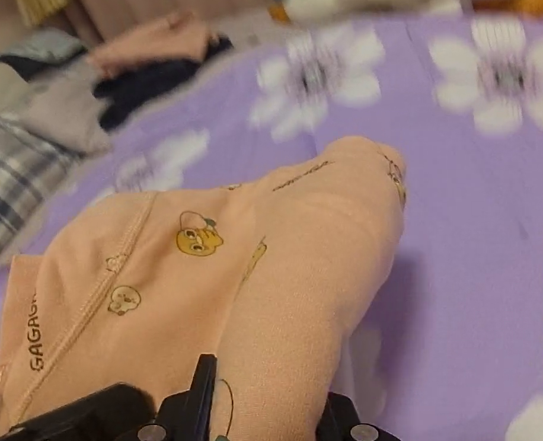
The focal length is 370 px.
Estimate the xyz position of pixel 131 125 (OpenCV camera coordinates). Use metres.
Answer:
(-0.313, -0.224, 0.773)

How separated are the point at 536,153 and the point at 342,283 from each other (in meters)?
0.319

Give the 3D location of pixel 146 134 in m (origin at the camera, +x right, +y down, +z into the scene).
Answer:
(-0.262, -0.187, 0.734)

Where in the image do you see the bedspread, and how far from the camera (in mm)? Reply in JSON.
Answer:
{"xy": [524, 221], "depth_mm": 239}

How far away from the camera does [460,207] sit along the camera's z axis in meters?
0.276

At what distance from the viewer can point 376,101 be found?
0.464m

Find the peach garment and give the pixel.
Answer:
(210, 281)

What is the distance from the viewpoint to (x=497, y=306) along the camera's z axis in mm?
199

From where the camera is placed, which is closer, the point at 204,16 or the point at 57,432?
the point at 57,432

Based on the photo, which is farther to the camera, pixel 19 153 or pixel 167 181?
pixel 19 153

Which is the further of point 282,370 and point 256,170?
point 256,170

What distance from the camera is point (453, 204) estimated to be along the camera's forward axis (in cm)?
28.2

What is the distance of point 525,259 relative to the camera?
0.215m

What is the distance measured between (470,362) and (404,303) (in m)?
0.063

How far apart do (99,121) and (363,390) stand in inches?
32.89

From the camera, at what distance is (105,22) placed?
137.3 cm

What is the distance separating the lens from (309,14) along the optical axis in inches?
31.00

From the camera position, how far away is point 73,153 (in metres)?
0.889

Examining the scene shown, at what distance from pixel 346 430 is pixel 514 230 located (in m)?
0.242
